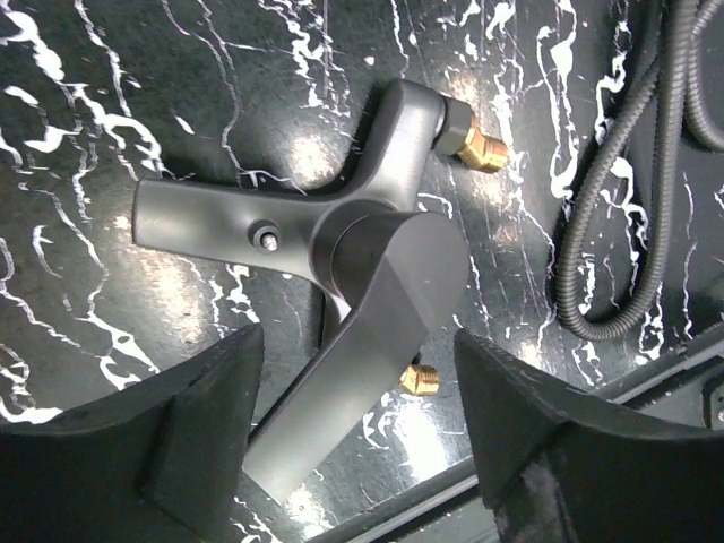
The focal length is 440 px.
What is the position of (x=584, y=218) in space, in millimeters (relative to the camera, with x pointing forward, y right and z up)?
(290, 146, 38)

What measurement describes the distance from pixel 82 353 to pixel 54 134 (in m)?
0.12

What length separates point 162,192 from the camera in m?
0.19

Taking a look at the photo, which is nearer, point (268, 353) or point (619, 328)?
point (268, 353)

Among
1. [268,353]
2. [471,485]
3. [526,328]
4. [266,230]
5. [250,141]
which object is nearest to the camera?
[266,230]

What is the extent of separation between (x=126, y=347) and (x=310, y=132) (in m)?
0.16

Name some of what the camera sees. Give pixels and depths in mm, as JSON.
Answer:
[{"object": "bench", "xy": [79, 136], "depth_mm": 209}, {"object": "grey fitting", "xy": [341, 226], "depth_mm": 202}]

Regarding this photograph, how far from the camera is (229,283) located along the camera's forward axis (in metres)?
0.25

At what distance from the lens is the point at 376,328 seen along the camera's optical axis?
16.8 centimetres

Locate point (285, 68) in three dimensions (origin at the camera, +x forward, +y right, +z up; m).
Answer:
(0.225, -0.040, 0.107)

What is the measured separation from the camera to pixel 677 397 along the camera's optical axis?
390mm

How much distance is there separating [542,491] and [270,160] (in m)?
0.21

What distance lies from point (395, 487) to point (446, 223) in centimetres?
23.6

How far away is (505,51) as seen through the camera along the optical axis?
0.25 meters

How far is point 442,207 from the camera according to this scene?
273 millimetres

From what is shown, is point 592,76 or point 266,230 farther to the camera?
point 592,76

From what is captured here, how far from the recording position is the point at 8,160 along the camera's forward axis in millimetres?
204

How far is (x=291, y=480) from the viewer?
0.17 metres
